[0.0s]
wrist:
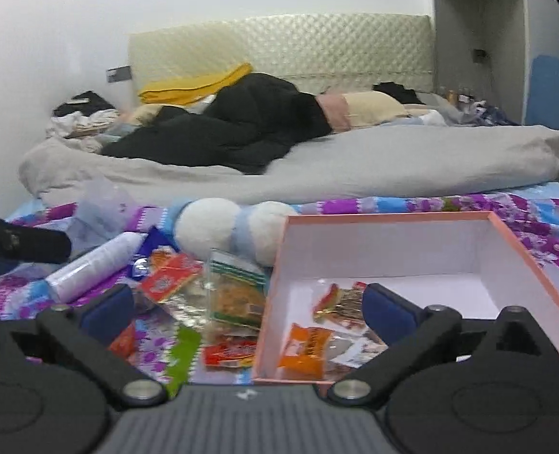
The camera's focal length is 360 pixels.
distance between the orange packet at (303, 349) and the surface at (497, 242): 331 millimetres
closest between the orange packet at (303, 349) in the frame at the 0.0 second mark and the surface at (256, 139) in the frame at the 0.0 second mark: the orange packet at (303, 349) in the frame at the 0.0 second mark
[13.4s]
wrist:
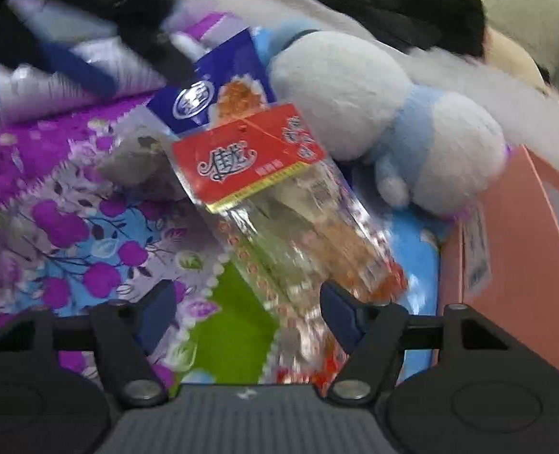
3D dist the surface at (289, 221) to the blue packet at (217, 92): 95 millimetres
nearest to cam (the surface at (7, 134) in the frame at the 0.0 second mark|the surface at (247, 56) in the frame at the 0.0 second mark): the surface at (7, 134) in the frame at the 0.0 second mark
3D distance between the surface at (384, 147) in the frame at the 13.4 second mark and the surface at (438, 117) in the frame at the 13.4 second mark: 54 millimetres
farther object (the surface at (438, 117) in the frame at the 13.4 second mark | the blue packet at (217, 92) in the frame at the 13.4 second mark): the surface at (438, 117) in the frame at the 13.4 second mark
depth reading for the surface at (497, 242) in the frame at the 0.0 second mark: 471 millimetres
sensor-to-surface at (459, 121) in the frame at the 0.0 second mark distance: 1230 millimetres
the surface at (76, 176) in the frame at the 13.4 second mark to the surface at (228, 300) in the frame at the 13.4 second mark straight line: 138 millimetres
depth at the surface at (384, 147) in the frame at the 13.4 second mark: 285 millimetres
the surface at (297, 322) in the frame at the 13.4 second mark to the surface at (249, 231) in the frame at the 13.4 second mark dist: 57 millimetres
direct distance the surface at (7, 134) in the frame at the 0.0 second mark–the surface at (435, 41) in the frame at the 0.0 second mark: 2432 millimetres
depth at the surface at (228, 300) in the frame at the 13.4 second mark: 203 millimetres
